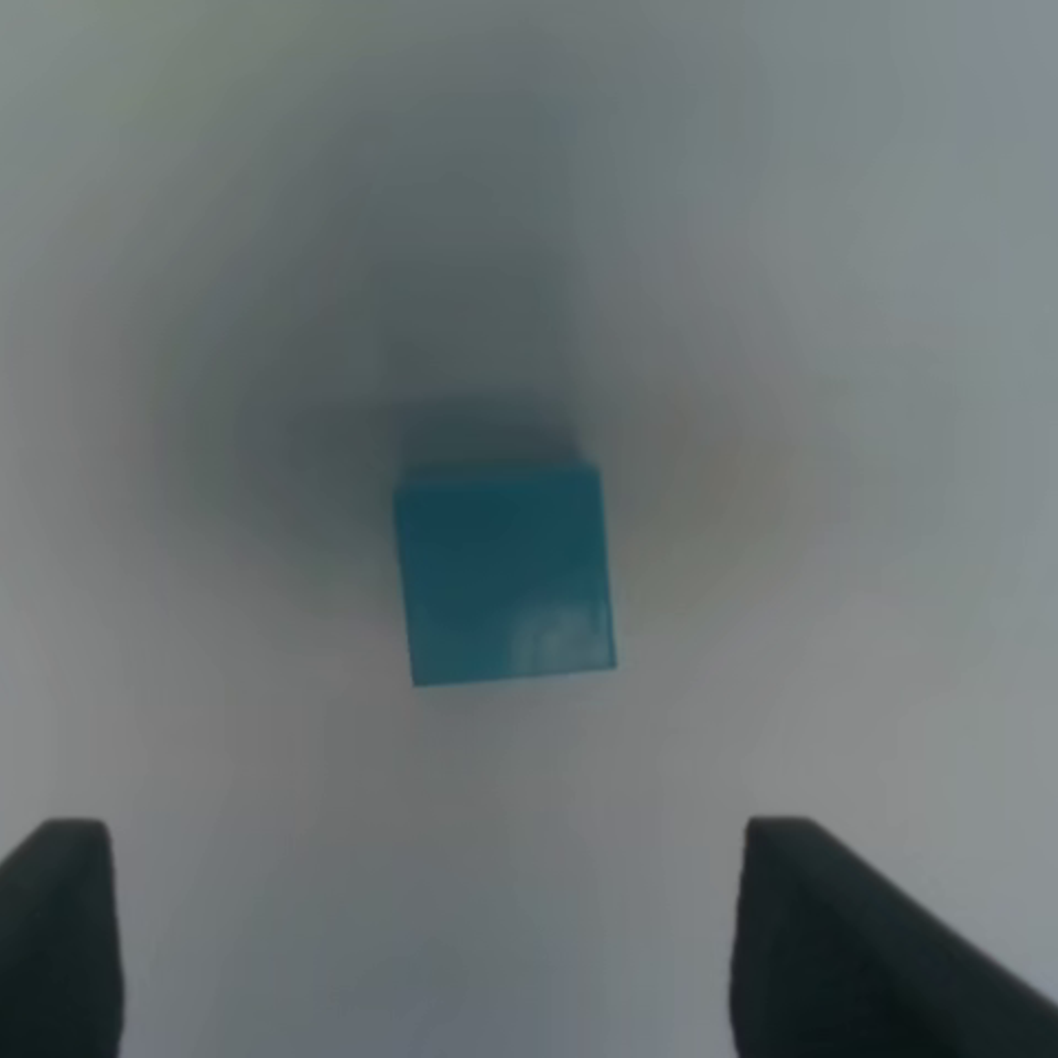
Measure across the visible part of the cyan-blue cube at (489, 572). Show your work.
True size ≈ 3.7 cm
Endpoints: (402, 580), (607, 563)
Size in the image = √((607 − 402)² + (580 − 563)²) = 206 px
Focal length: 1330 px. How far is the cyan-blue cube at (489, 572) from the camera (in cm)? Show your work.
Depth = focal length × true size / size in the image = 1330 × 3.7 / 206 = 23.9 cm
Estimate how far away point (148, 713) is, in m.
0.28
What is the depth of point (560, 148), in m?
0.27
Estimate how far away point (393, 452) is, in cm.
27.9
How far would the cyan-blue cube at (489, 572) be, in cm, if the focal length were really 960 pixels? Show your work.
Depth = focal length × true size / size in the image = 960 × 3.7 / 206 = 17.2 cm
